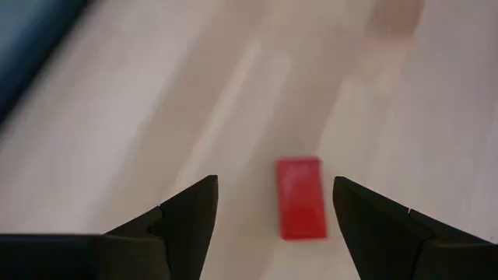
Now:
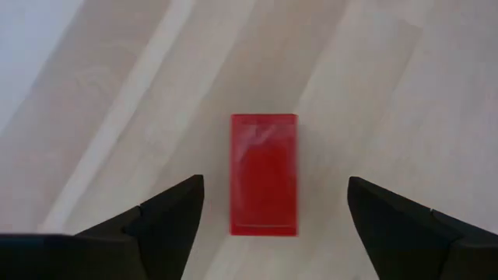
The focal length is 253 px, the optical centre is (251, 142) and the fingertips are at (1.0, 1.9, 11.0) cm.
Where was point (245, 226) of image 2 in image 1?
[292, 234]
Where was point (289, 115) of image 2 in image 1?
[314, 160]
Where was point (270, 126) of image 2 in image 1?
[302, 168]
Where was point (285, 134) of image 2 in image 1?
[312, 174]
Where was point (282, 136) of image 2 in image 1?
[310, 175]
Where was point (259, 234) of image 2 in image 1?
[302, 239]
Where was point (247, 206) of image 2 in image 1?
[292, 221]
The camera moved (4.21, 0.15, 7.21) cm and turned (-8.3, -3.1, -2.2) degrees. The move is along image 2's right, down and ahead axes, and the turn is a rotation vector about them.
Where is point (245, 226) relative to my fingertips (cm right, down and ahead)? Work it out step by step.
Match in image 1: (292, 234)
Lens distortion: small
Without the rotation = (292, 234) rotated by (8.3, 3.1, 2.2) degrees = (301, 197)
Disparity in x = 301 - 245 = 56 px
Pixels from centre = 301 - 251 = 50 px
Depth = (focal length × move right - pixels from centre × move ahead) / disparity = (253 × 4.21 - 50 × 7.21) / 56 = (1065.13 - 360.5) / 56 = 704.63 / 56 = 12.6 cm
Right of the camera = (x - centre x) × depth / focal length = (245 - 251) × 12.6 / 253 = -0.3 cm
Down from the camera = (y - centre y) × depth / focal length = (226 - 142) × 12.6 / 253 = 4.2 cm
Offset = (right, down, depth) - fingertips = (-0.3, 4.2, 12.6) - (1.0, 1.9, 11.0) = (-1.3, 2.3, 1.6) cm
Between the fingers? no
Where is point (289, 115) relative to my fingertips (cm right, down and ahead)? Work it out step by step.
Match in image 1: (314, 160)
Lens distortion: small
Without the rotation = (314, 160) rotated by (8.3, 3.1, 2.2) degrees = (329, 126)
Disparity in x = 329 - 289 = 40 px
Pixels from centre = 329 - 251 = 78 px
Depth = (focal length × move right - pixels from centre × move ahead) / disparity = (253 × 4.21 - 78 × 7.21) / 40 = (1065.13 - 562.38) / 40 = 502.75 / 40 = 12.6 cm
Right of the camera = (x - centre x) × depth / focal length = (289 - 251) × 12.6 / 253 = 1.9 cm
Down from the camera = (y - centre y) × depth / focal length = (115 - 142) × 12.6 / 253 = -1.3 cm
Offset = (right, down, depth) - fingertips = (1.9, -1.3, 12.6) - (1.0, 1.9, 11.0) = (0.9, -3.2, 1.6) cm
Between the fingers? no
